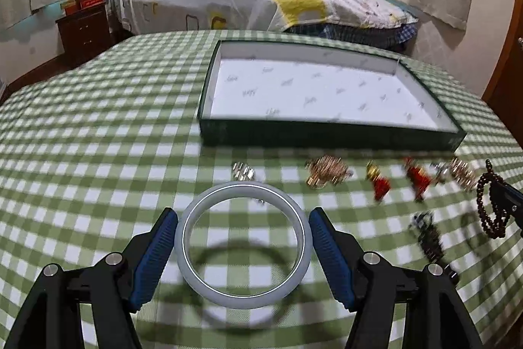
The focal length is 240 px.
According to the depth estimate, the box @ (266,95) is 0.29 metres from the camera.
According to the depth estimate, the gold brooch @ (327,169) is 0.20 metres from the camera.
